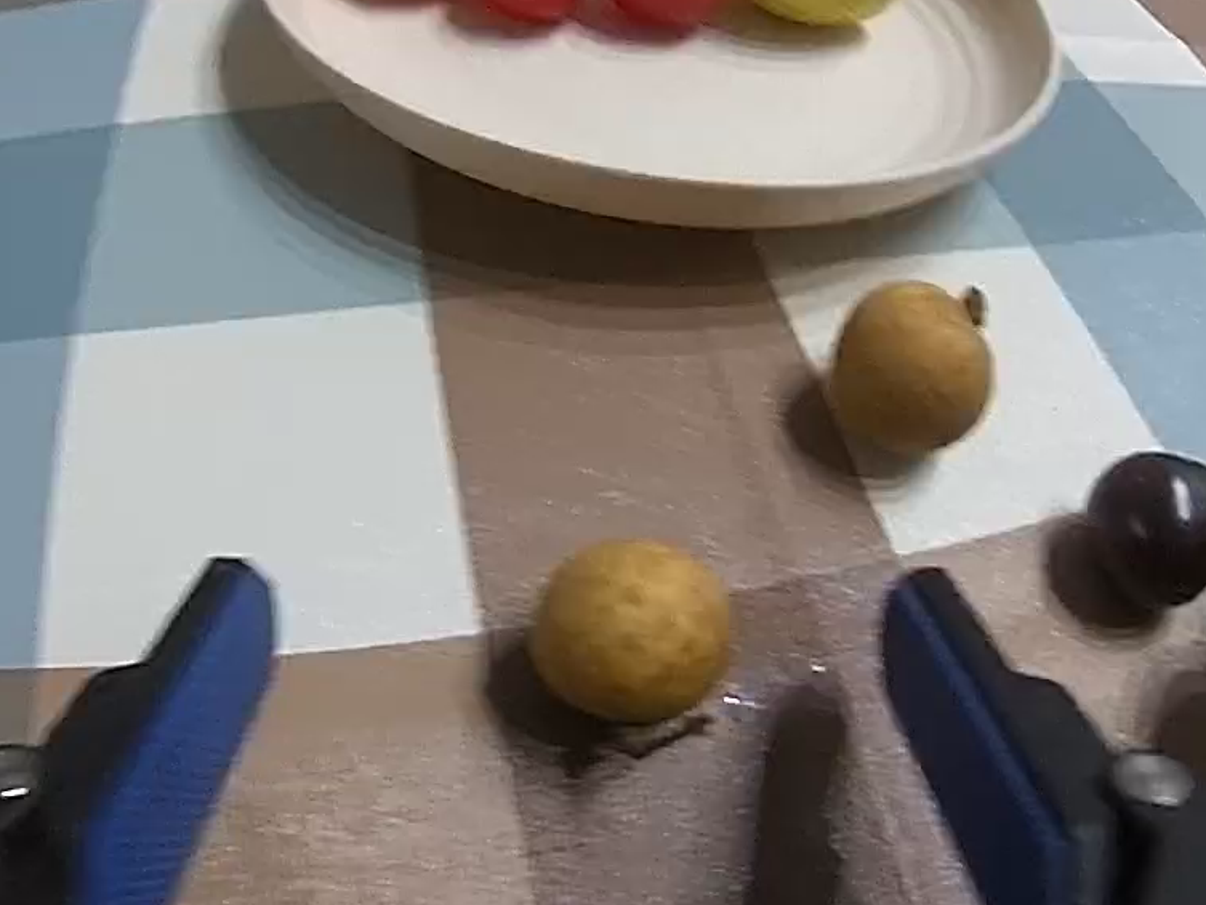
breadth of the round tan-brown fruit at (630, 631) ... 0.025 m.
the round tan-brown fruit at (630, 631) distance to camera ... 0.110 m.
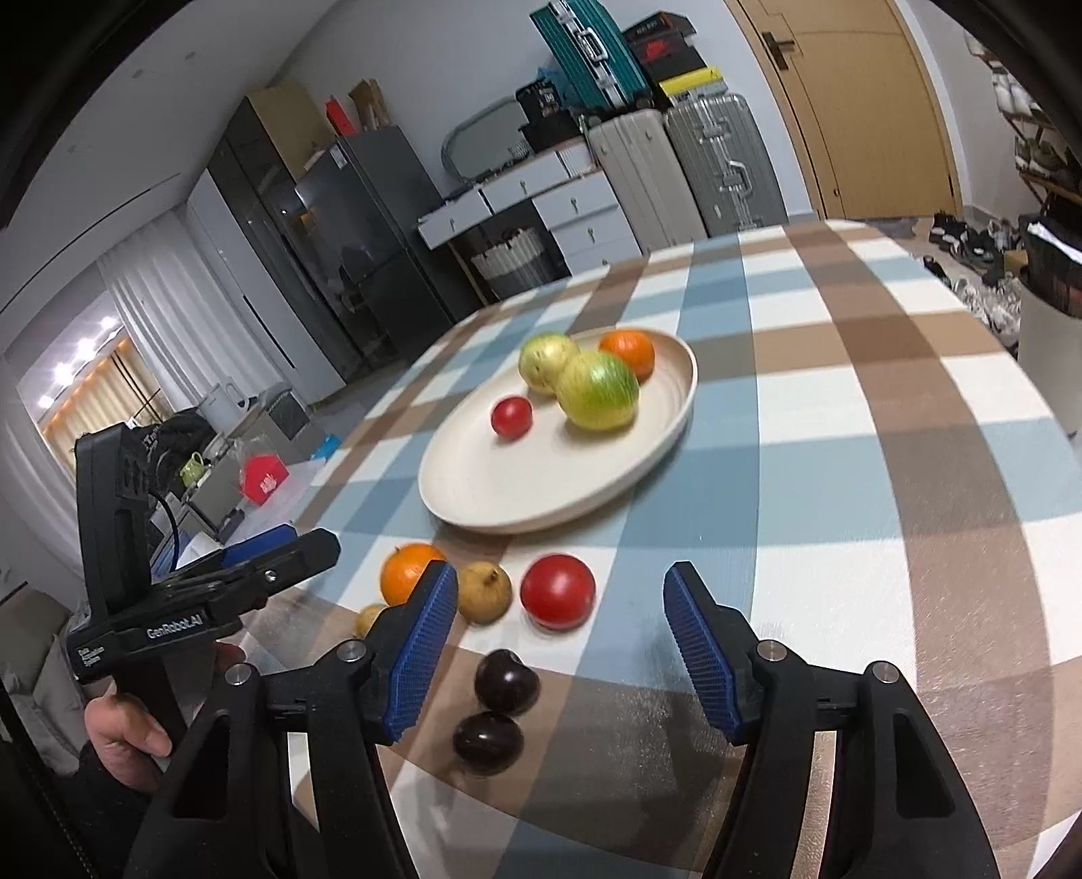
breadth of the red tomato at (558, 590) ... 0.032 m.
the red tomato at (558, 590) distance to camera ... 0.161 m.
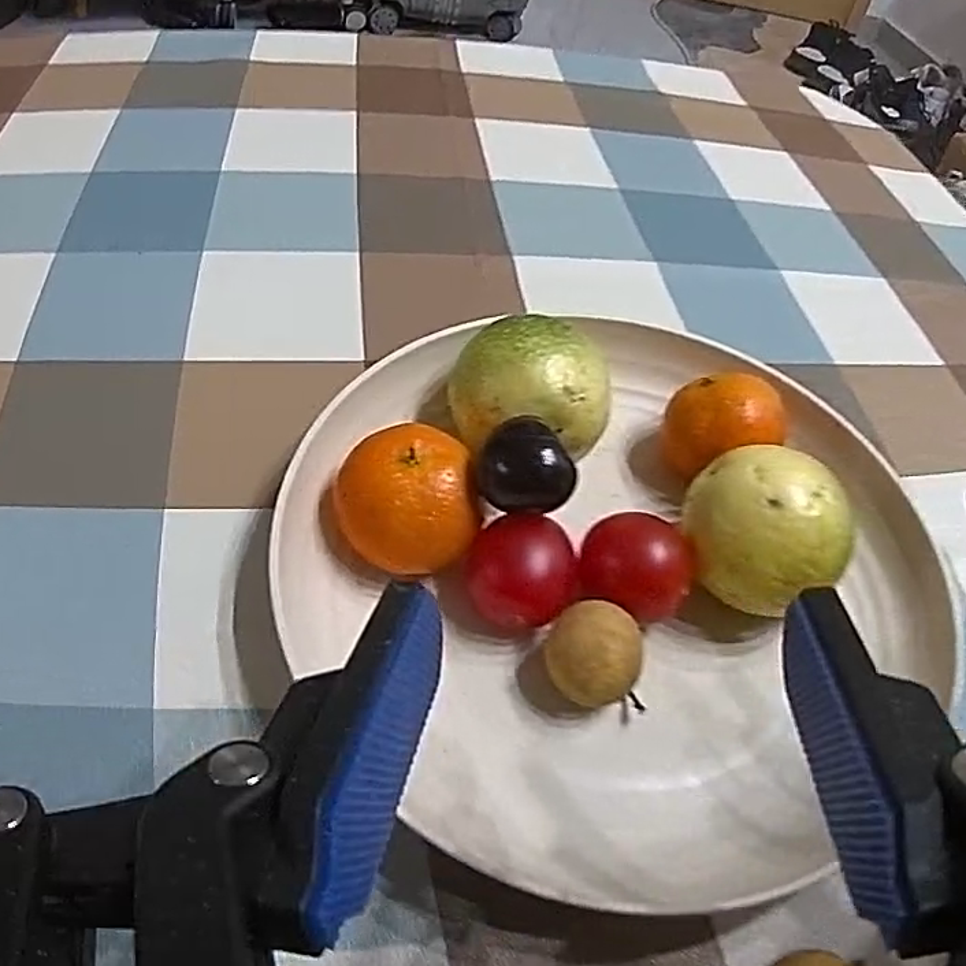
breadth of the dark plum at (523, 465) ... 0.026 m.
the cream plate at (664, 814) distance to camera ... 0.196 m.
